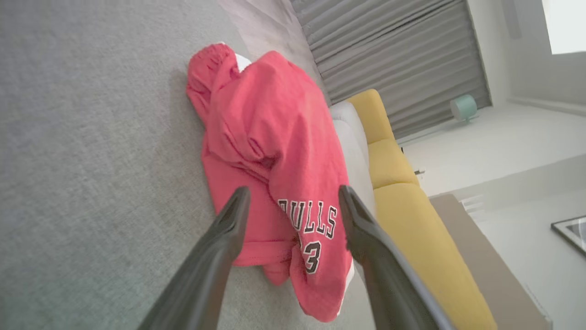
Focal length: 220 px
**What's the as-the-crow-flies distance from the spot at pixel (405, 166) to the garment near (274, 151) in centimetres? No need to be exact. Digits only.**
194

